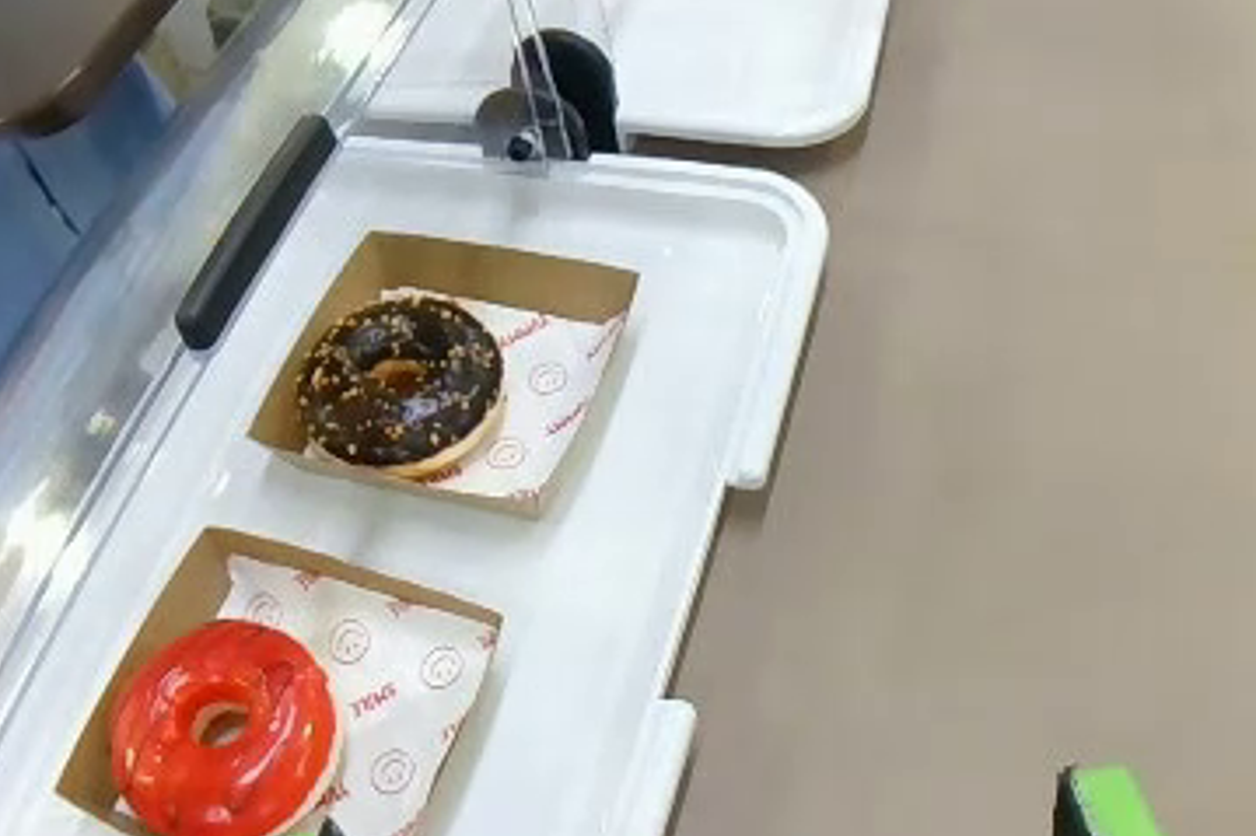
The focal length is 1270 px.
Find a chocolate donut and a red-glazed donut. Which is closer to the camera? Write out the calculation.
Chocolate donut: at (404, 379), depth ≈ 55.0 cm
Red-glazed donut: at (232, 792), depth ≈ 43.9 cm
Comparison: 43.9 < 55.0
Closer: red-glazed donut
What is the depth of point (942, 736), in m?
0.456
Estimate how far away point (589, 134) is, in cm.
63.0
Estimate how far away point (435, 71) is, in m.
0.717
